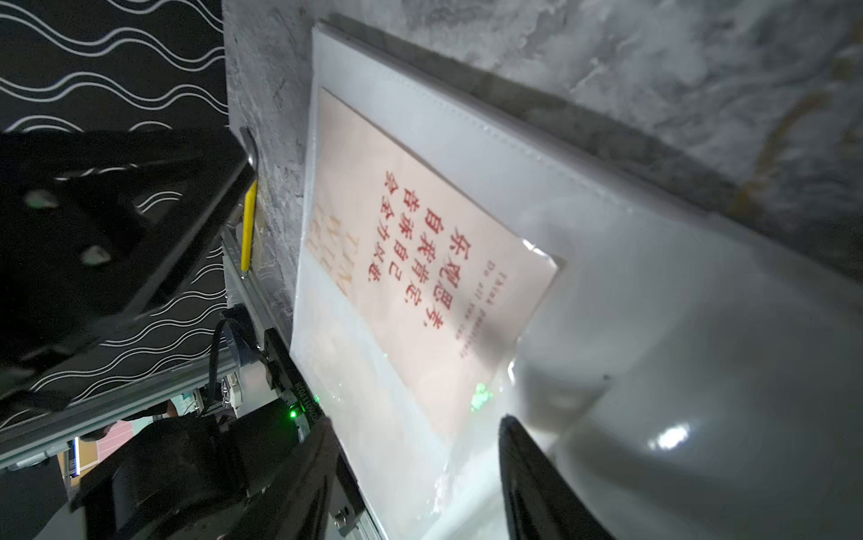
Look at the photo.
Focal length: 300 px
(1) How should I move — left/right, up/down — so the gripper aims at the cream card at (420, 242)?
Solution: Left by 0.0 in and up by 1.6 in
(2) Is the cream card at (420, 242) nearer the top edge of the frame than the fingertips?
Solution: Yes
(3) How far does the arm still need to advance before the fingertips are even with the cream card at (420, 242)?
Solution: Around 2.0 in
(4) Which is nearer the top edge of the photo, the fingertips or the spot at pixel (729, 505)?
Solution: The fingertips
